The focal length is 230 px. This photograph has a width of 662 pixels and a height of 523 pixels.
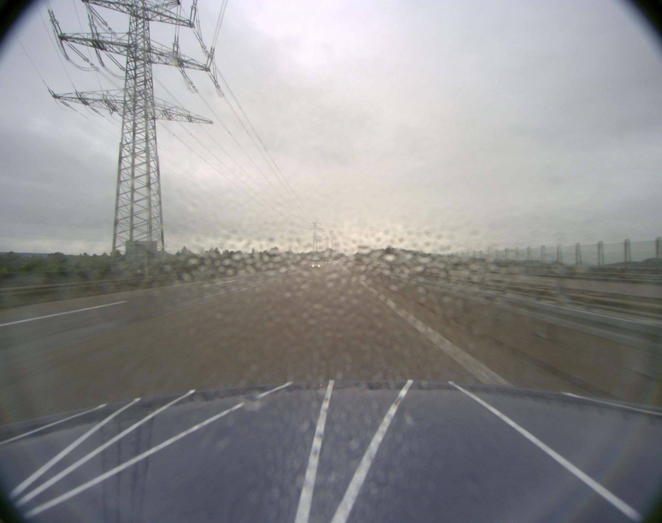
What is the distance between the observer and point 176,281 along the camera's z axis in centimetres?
2204

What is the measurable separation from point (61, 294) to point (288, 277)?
1571 cm

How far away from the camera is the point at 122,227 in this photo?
46.6 m

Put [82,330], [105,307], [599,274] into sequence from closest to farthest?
[82,330], [105,307], [599,274]

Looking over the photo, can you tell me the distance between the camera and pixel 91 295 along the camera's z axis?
13410mm

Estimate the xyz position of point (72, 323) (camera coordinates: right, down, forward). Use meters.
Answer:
(-8.16, 1.85, 7.29)

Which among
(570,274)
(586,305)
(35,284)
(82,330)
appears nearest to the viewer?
(586,305)

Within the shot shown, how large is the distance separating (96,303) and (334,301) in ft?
37.7

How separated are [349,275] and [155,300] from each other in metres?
16.4

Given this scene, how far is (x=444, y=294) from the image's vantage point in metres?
7.05

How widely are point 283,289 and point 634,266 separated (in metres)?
28.9

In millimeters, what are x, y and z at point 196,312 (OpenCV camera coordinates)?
(-4877, 1726, 8329)

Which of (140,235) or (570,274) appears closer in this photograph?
(570,274)

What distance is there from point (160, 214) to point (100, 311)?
5263 cm

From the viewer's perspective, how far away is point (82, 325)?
22.7ft

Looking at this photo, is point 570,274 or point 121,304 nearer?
point 121,304

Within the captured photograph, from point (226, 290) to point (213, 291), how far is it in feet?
2.29

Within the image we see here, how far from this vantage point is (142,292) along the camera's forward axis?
15155mm

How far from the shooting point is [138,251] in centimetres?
1895

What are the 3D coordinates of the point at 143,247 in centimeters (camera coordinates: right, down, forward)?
(-1540, -132, 1895)

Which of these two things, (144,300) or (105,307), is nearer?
(105,307)

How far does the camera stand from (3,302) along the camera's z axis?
10.8 meters

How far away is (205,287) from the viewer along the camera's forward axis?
1719 cm
